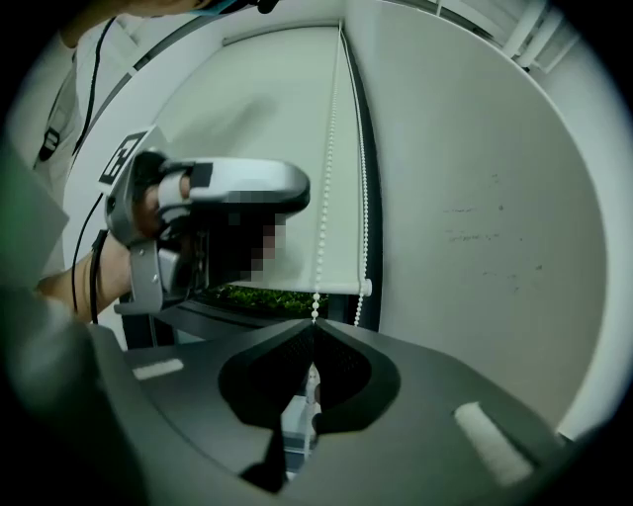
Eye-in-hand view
Q: Give me the direct distance from point [260, 174] to point [281, 189]. Measure in millimeters.
A: About 17 mm.
Q: Along the viewing direction, how far away is point [241, 205]? Measure in millimeters.
A: About 92 mm.
Q: Tell me the distance between the camera and point [292, 171]. Measure in millimeters.
A: About 97 mm.
